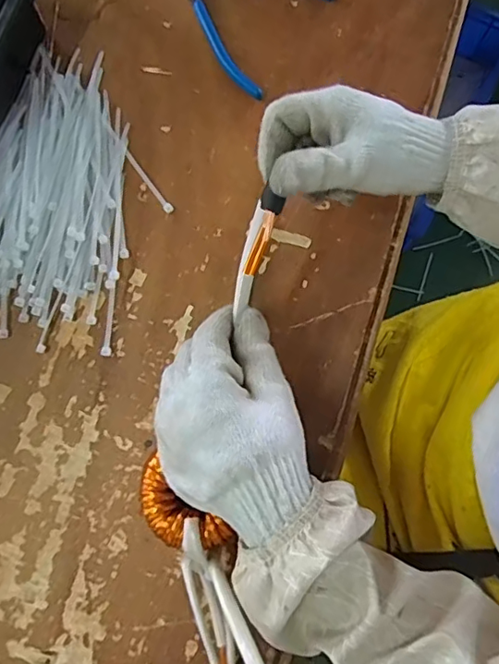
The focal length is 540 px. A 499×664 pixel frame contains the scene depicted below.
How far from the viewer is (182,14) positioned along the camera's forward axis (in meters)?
0.455

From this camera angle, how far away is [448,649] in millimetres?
295

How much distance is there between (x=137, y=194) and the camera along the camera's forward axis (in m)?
0.441

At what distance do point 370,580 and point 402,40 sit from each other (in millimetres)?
420

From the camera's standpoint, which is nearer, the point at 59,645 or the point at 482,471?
the point at 482,471

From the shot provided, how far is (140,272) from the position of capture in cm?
43.5

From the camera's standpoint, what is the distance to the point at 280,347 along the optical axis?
0.422 metres

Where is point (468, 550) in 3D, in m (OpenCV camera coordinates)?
(0.180, 0.178, 0.442)

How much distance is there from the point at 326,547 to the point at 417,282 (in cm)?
91.6

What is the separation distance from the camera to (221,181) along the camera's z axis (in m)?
0.436

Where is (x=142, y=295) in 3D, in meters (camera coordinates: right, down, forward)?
(-0.084, -0.030, 0.433)

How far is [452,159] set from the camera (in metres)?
0.326

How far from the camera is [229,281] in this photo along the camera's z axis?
0.431 meters

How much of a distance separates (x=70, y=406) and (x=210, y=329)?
15.7cm

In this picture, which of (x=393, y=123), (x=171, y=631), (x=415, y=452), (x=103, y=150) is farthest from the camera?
(x=415, y=452)

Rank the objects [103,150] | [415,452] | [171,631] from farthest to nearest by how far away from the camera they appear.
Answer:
[415,452], [103,150], [171,631]

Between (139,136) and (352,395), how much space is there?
0.905ft

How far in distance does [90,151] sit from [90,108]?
0.129ft

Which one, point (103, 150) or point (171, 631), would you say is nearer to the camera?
point (171, 631)

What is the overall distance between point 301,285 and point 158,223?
0.127 metres

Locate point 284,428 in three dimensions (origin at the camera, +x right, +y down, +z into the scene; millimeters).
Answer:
(21, 55, 317)

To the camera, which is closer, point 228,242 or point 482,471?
point 482,471

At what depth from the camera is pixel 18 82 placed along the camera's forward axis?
1.445 feet
